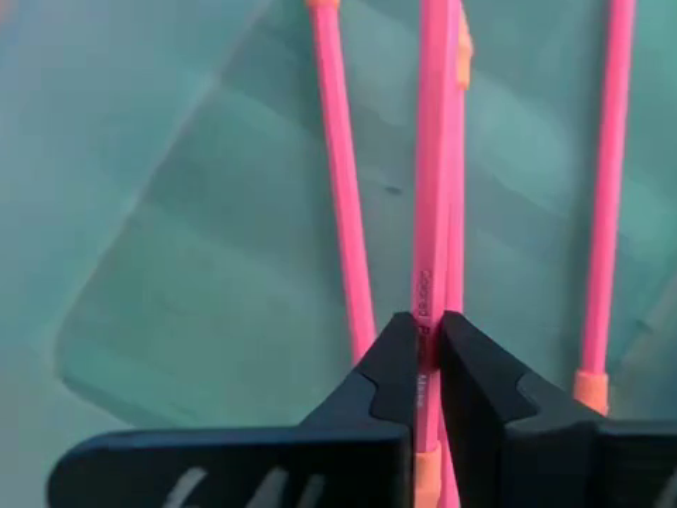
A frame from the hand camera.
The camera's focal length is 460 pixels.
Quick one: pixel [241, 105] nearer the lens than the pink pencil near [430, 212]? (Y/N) N.
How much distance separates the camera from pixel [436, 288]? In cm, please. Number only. 10
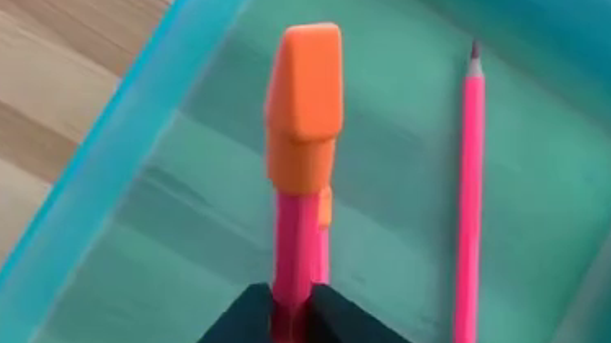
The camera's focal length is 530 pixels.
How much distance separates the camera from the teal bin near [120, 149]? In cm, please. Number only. 18
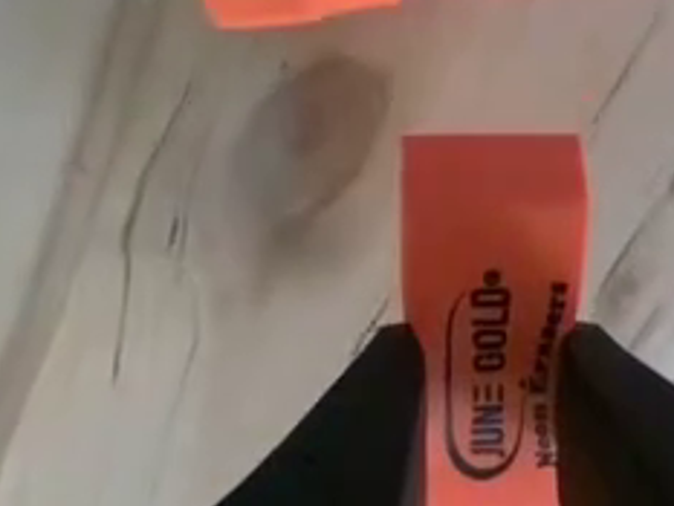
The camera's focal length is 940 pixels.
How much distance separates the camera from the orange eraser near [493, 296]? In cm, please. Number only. 10
